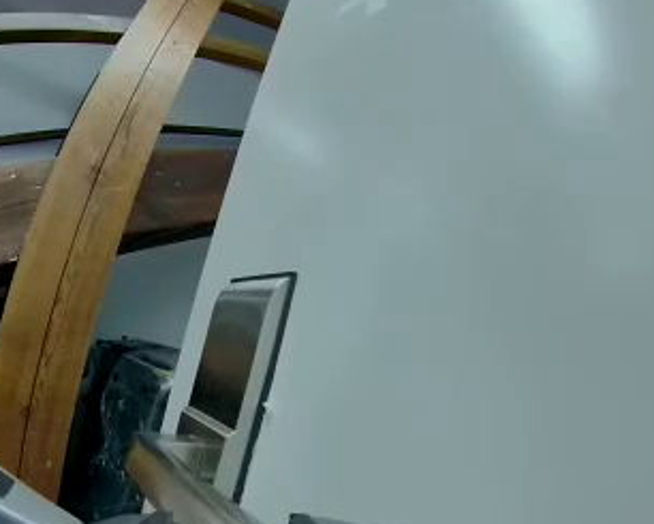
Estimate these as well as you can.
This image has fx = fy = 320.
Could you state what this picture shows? The picture shows a tilted view of a pale panel with a metallic fixture on it, next to curved wooden beams and a dark, shiny item.
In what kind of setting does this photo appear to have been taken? The photo appears to have been taken indoors, beside a large, smooth, pale panel.
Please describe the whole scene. A large, smooth, pale grey-white panel fills most of the right side of the view, with a metallic fixture mounted near its lower left edge. To the left, a thick curved wooden beam rises in front of other beams and a grey background. A dark, shiny, plastic-like item sits low behind the beam, and metallic parts are visible along the bottom edge.
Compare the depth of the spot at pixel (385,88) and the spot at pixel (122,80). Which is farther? the spot at pixel (122,80)
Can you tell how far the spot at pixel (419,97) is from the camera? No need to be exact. 0.21 m
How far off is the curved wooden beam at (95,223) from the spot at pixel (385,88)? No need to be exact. 0.49 m
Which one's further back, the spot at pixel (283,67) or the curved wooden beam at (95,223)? the curved wooden beam at (95,223)
